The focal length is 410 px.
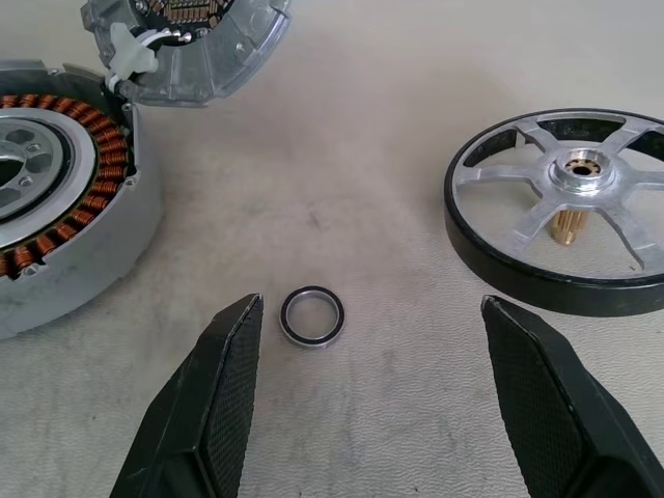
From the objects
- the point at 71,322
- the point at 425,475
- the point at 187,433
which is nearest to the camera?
the point at 187,433

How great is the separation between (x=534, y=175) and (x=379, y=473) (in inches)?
4.01

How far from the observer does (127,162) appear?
0.445 feet

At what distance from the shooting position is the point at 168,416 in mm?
65

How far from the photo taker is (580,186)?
12.5 centimetres

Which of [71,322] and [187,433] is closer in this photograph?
[187,433]

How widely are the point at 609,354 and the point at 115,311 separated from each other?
15.1cm

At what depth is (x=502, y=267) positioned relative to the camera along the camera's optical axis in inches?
4.77

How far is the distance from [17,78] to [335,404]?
164 mm

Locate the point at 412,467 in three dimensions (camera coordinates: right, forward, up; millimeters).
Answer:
(21, 102, -55)

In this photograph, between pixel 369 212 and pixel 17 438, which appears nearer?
pixel 17 438

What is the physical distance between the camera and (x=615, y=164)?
0.129 meters

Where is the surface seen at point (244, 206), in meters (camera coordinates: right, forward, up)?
(-0.031, 0.153, 0.015)

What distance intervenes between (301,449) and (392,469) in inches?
0.92

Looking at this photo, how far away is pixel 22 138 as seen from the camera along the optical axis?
139 millimetres

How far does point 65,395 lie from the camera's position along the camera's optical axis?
115mm

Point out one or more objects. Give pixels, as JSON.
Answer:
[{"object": "small ring", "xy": [311, 315]}]

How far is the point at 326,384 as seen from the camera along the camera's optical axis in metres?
0.114
